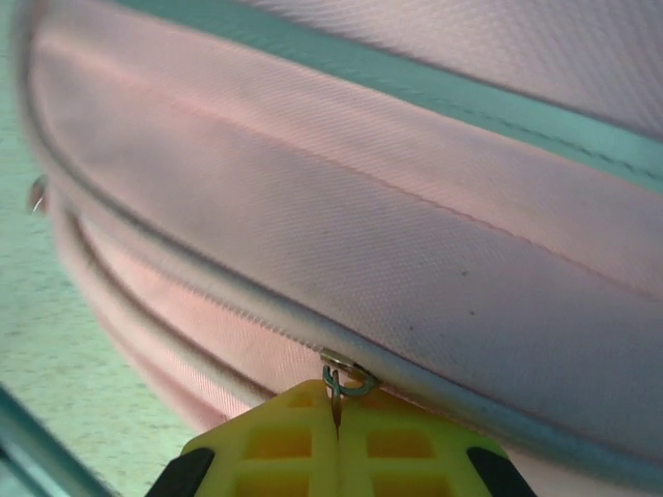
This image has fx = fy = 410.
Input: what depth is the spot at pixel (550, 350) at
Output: 8 cm.
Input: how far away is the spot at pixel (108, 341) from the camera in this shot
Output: 26 cm.
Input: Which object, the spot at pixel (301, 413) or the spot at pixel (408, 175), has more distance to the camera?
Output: The spot at pixel (408, 175).
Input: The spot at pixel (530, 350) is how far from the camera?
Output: 8 cm.
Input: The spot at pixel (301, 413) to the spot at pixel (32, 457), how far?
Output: 30 cm.
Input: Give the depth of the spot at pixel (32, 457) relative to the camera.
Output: 27 cm.
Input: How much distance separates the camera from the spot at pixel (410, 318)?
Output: 9 cm.
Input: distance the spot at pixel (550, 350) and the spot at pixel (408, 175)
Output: 5 cm.
